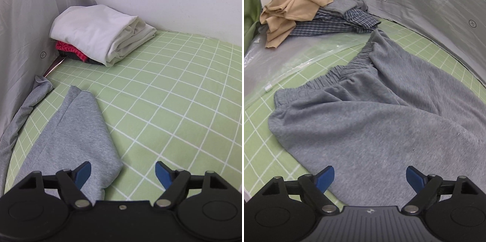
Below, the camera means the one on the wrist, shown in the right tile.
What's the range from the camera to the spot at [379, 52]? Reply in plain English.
The depth is 25.3 cm.
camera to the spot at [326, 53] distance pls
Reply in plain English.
The camera is 29.8 cm from the spot at [326, 53].
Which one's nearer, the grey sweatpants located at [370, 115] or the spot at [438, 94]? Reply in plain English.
The grey sweatpants located at [370, 115].
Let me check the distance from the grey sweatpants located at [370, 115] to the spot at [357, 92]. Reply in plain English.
Best guess: 4.5 cm.
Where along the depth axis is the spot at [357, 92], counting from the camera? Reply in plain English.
The spot at [357, 92] sits about 22.1 cm away.
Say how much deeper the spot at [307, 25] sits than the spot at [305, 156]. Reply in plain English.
By about 13.4 cm.
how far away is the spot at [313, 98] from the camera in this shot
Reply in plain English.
The depth is 18.9 cm.
